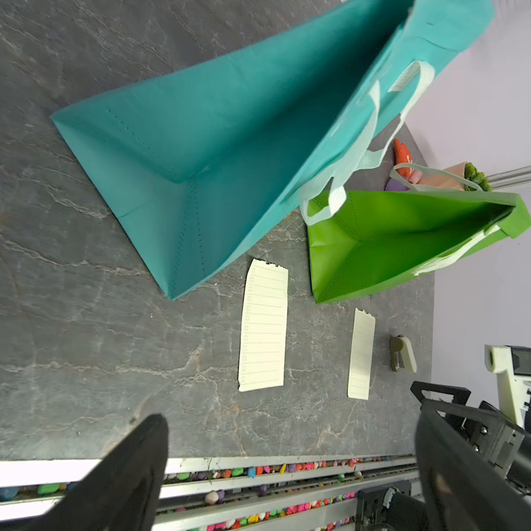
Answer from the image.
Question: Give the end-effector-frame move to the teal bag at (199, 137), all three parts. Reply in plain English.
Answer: Should be 2 inches to the left, 3 inches up and 6 inches forward.

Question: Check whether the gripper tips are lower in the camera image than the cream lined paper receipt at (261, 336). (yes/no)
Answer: Yes.

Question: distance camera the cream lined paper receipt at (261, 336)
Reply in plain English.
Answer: It's roughly 14 inches from the lens.

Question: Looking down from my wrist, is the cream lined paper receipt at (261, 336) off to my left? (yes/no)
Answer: yes

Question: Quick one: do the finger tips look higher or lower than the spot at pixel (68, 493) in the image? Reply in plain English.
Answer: In the image, the finger tips appear higher than the spot at pixel (68, 493).

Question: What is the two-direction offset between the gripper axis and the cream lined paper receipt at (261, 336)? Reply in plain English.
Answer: Aligning the claw with the cream lined paper receipt at (261, 336) in the gripper frame takes 1 inch to the left and 5 inches down.

